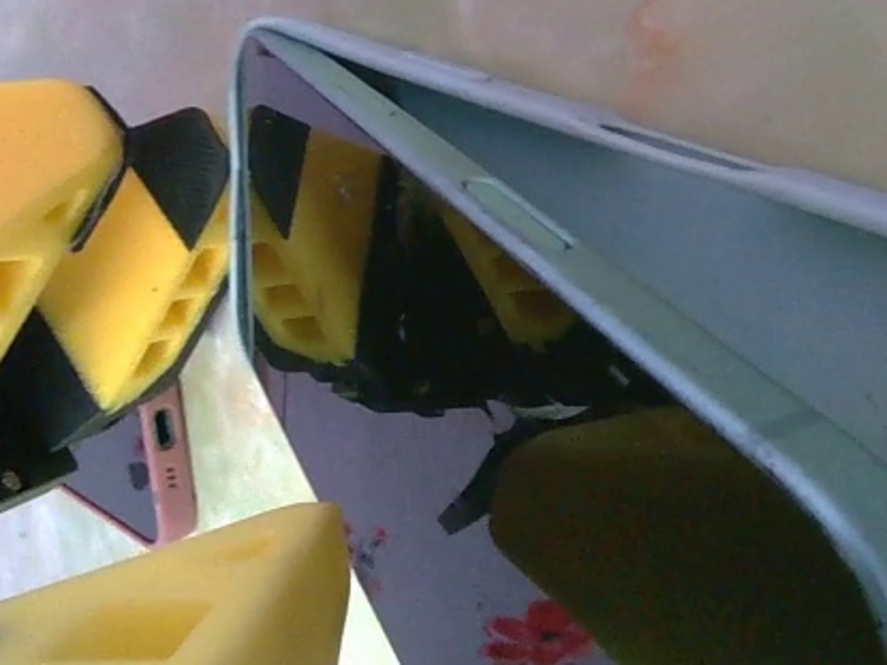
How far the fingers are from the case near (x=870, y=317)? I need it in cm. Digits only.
4
